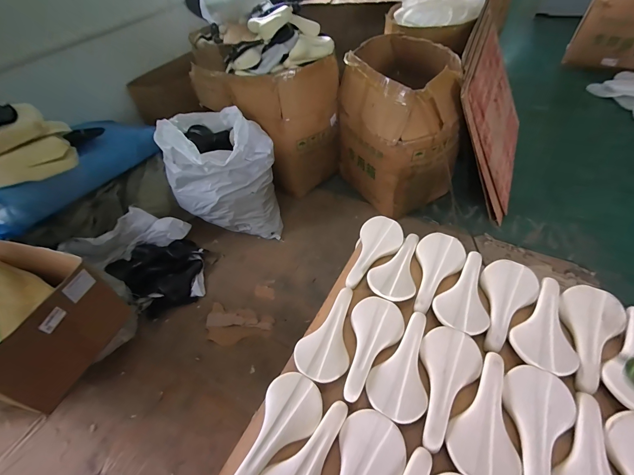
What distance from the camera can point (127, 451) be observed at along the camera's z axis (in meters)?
1.199

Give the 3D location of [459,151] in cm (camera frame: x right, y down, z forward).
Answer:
(87.5, -53.0, 177.9)

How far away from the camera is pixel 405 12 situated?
1.861 meters

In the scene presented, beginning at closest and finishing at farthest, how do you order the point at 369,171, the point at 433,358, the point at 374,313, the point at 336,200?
the point at 433,358 → the point at 374,313 → the point at 369,171 → the point at 336,200

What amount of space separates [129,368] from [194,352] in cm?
29.8

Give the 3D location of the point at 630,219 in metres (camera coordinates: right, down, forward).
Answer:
(1.659, -0.098, 1.532)

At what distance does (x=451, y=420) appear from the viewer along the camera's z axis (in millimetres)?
626

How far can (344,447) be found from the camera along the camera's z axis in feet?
1.972

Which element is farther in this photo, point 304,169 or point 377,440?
point 304,169

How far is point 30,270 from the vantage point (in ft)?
4.465

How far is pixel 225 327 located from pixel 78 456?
2.430 ft

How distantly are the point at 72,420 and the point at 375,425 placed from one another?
1463 mm

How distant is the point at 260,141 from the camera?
1516 mm

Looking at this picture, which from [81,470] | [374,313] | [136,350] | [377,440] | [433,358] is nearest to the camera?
[377,440]

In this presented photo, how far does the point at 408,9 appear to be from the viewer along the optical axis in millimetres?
1883

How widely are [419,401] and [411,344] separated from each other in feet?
0.410

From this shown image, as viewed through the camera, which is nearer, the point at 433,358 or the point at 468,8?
the point at 433,358

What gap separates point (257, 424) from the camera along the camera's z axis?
2.165 feet

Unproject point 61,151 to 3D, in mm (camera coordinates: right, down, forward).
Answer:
(-1400, -469, 1582)

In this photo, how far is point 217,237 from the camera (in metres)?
1.906

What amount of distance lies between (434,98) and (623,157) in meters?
1.655

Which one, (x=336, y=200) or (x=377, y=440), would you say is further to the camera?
(x=336, y=200)

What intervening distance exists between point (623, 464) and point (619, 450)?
0.023 metres
